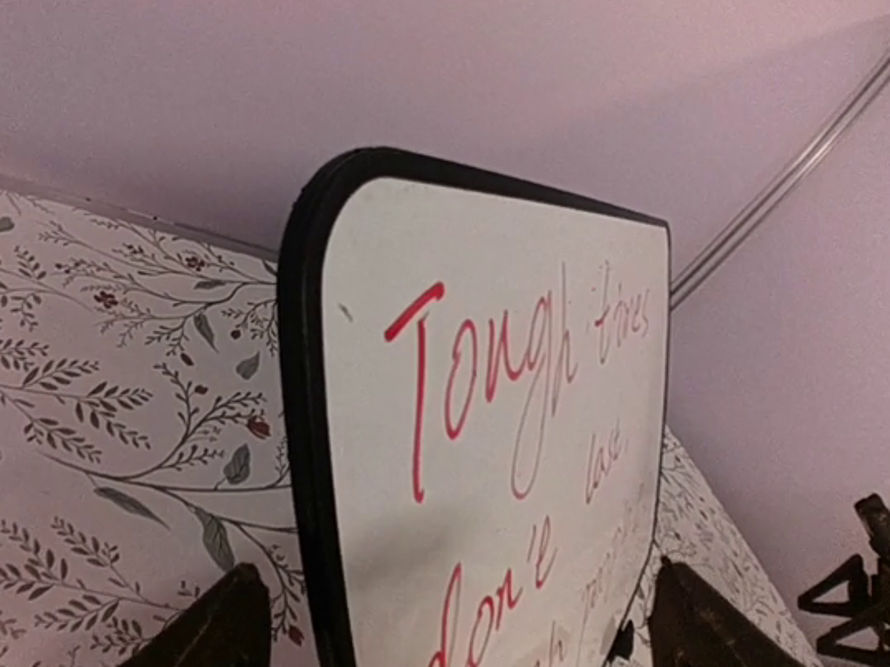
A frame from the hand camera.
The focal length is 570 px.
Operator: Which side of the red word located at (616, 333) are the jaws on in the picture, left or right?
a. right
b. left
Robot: b
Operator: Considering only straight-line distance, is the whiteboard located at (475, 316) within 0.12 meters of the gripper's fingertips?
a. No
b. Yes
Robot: b
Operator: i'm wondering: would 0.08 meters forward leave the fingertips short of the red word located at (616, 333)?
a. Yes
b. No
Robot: a
